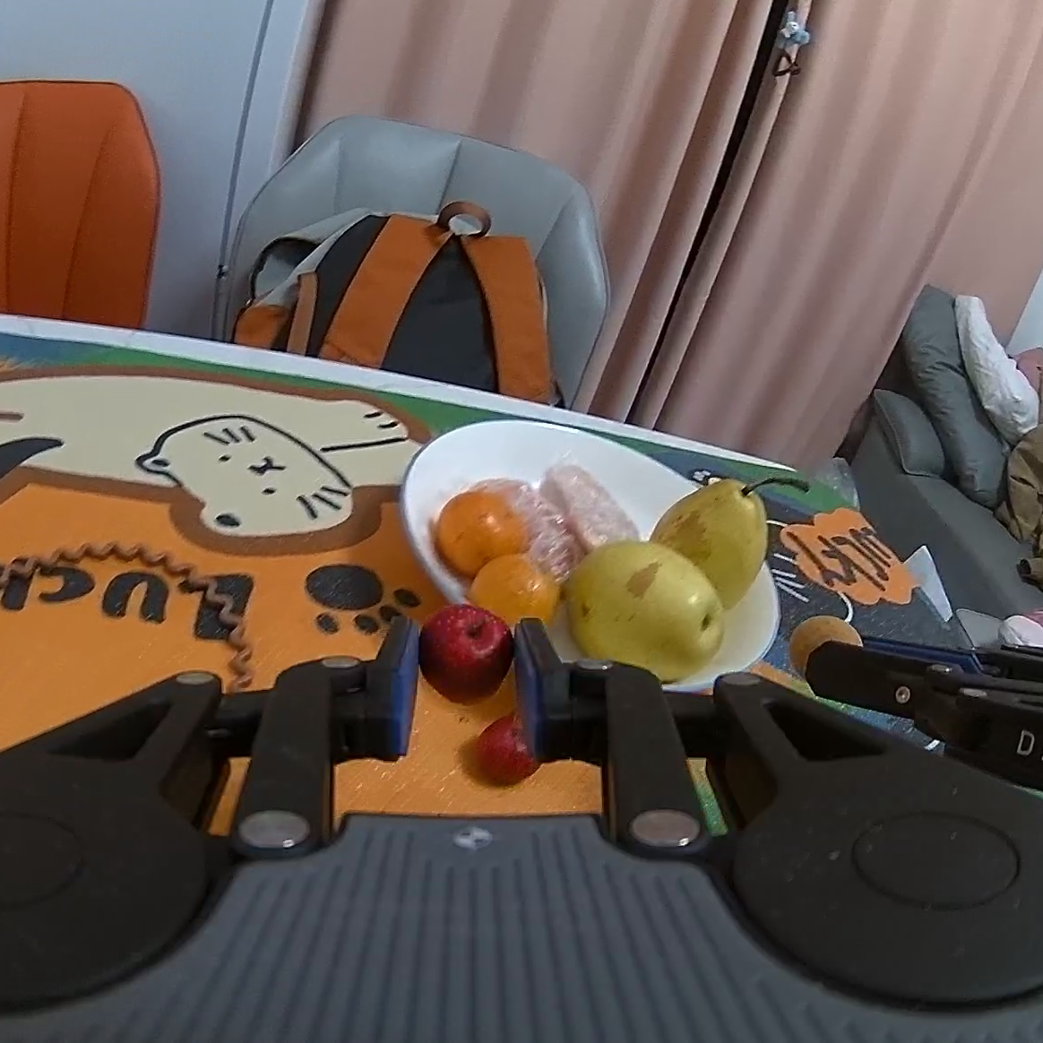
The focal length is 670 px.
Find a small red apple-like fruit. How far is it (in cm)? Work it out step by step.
Pixel: (464, 648)
Edge pixels: (466, 604), (466, 702)
Size in pixels = 702 − 604 = 98 px
Physical size ≈ 2.1 cm
Depth = focal length × physical size / size in pixels = 670 × 2.1 / 98 = 14.4 cm
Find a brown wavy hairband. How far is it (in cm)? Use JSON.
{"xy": [96, 551], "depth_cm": 27.2}
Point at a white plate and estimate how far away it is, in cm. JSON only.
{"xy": [484, 450], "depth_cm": 38.2}
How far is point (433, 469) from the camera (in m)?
0.345
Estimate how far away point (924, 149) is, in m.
1.406
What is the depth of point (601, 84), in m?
1.312
